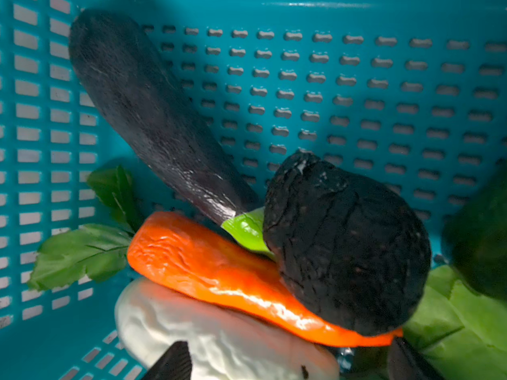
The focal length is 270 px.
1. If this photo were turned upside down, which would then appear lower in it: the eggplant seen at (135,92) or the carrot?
the eggplant
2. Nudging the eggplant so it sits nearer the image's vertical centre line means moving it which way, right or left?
right
